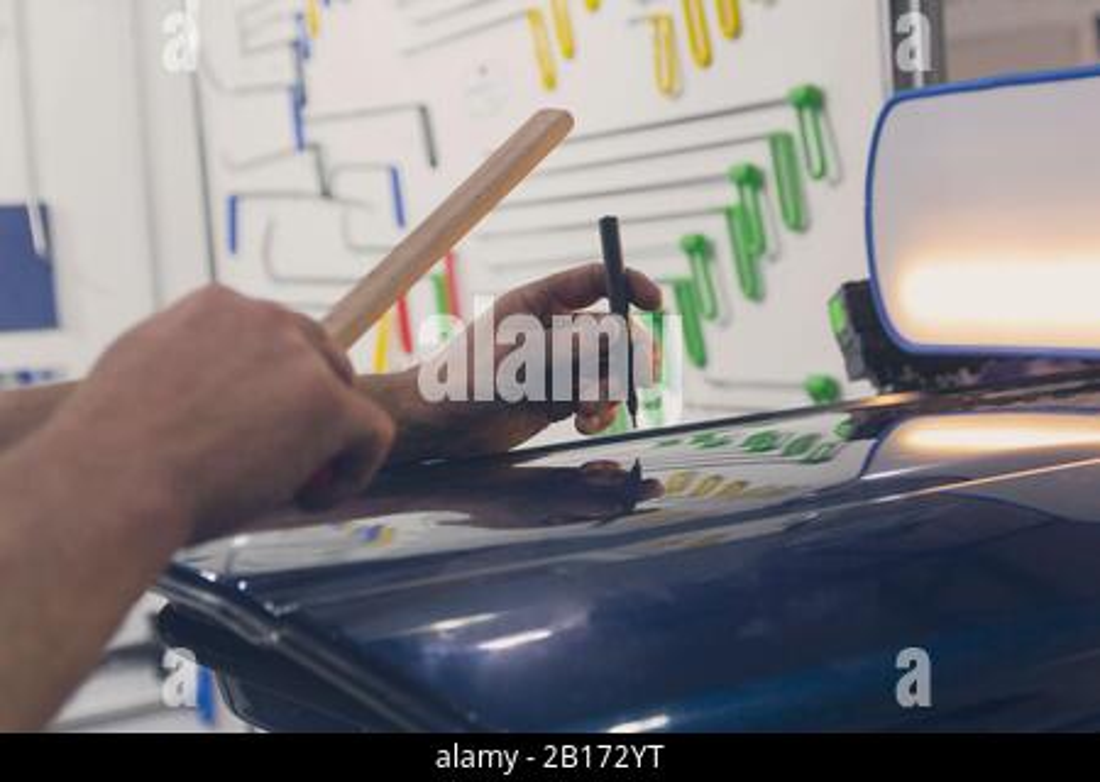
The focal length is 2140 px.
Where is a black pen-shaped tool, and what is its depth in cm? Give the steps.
Location: (619, 299)
Edge pixels: (609, 218), (636, 426)
Span in pixels = √((636 - 609)² + (426 - 218)²) = 210 px
Physical span ≈ 12.3 cm
Distance from the camera = focal length · physical span / span in pixels = 2140 · 12.3 / 210 = 125.3 cm
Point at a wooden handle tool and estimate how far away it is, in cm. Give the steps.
Location: (446, 226)
Edge pixels: (331, 336), (568, 113)
Span in pixels = √((568 - 331)² + (336 - 113)²) = 325 px
Physical span ≈ 17.6 cm
Distance from the camera = focal length · physical span / span in pixels = 2140 · 17.6 / 325 = 115.9 cm
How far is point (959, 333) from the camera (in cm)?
139.5
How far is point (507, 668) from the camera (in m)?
0.87
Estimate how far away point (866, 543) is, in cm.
97.6
